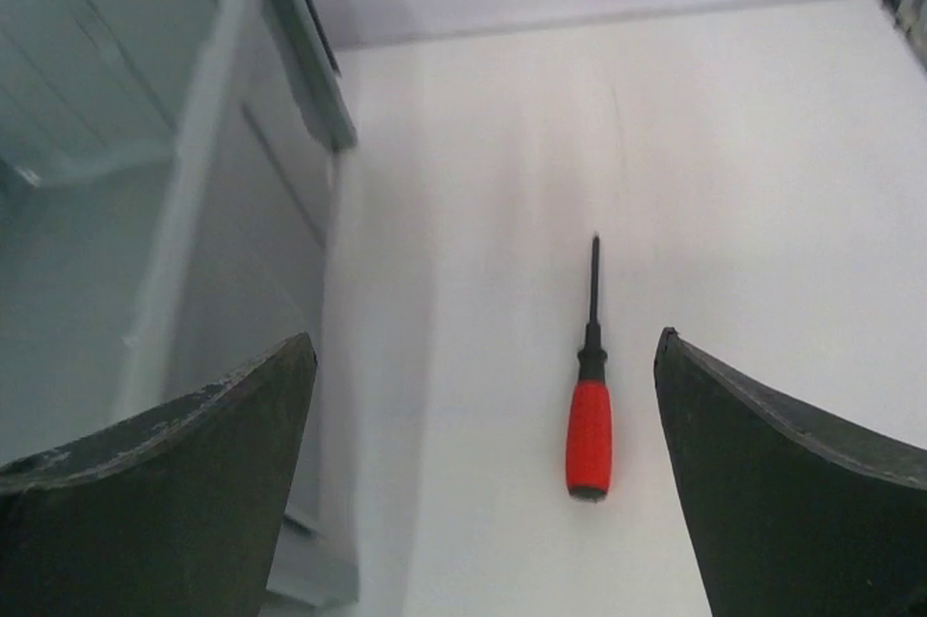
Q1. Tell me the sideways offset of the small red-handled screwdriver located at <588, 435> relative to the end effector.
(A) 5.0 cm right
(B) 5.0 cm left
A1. (A) 5.0 cm right

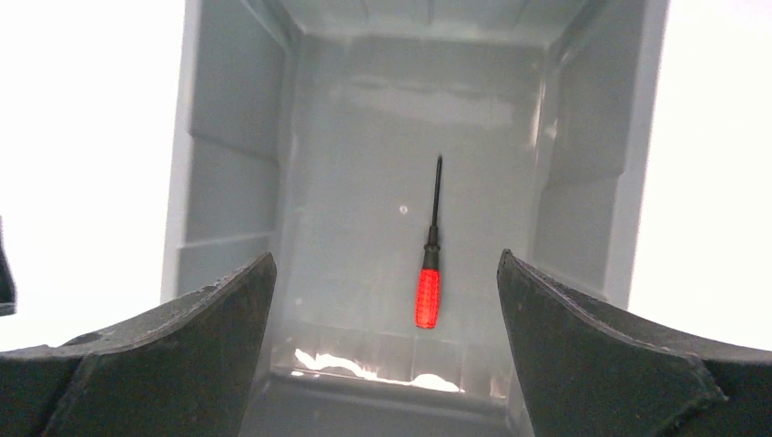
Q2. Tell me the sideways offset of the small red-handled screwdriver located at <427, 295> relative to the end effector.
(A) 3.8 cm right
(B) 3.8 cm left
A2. (A) 3.8 cm right

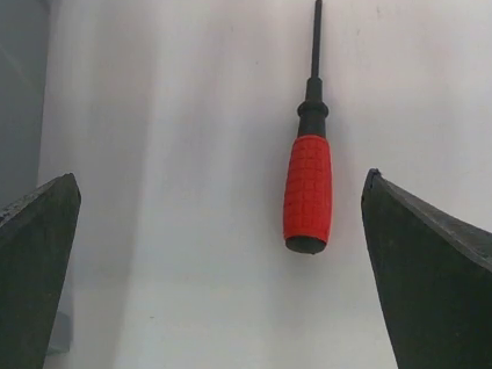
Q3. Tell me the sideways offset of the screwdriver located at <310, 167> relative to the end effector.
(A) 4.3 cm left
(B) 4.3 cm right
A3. (B) 4.3 cm right

